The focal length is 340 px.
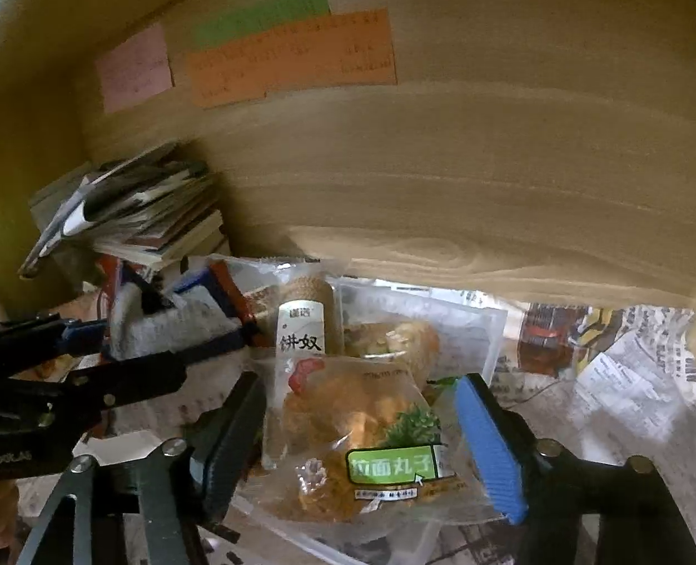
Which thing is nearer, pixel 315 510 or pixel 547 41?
pixel 315 510

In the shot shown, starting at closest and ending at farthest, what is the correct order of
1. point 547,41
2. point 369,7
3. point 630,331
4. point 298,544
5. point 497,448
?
point 497,448 → point 298,544 → point 547,41 → point 369,7 → point 630,331

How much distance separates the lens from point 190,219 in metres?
0.308

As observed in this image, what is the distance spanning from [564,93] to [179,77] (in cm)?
35.8

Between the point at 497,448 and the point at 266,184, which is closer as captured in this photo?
the point at 497,448

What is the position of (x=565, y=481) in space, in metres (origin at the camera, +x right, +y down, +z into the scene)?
(0.051, 0.046, 0.058)

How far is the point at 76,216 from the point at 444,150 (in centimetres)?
31.5

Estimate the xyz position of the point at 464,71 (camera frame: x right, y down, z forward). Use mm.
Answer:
(84, -156, 208)

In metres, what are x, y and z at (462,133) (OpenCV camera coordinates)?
(0.087, -0.116, 0.237)

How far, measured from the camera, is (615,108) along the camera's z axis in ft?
0.564

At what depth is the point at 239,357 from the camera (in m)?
0.169

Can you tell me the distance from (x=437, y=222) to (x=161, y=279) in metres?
0.255

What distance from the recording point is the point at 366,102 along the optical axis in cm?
25.0

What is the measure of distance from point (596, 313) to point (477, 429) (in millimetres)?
251

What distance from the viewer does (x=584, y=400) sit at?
0.677ft

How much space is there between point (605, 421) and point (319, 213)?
0.309m

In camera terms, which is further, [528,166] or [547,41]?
[528,166]

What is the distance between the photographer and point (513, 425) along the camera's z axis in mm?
82

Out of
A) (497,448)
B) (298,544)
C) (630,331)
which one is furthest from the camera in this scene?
(630,331)

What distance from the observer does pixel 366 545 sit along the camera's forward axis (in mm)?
98

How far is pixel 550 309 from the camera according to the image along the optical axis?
0.273 m

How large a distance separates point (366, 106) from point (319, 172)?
0.077 metres

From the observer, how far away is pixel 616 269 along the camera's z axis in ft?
0.786
